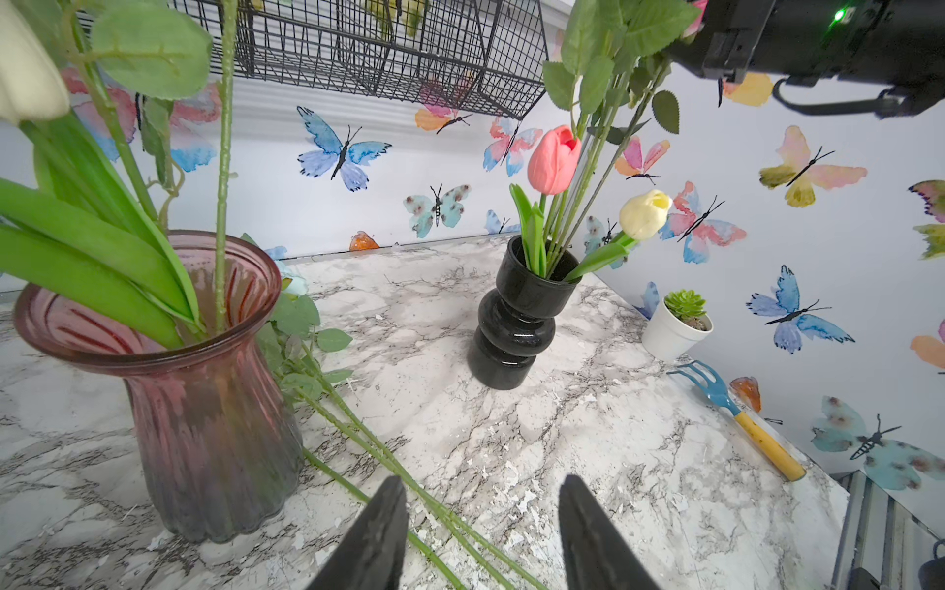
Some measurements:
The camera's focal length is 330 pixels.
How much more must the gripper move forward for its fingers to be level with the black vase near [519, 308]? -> 27.3 cm.
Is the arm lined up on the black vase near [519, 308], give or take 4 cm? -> No.
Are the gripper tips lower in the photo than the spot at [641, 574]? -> No.
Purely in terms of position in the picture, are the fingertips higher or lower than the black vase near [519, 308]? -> Lower.
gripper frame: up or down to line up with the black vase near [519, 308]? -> Down.
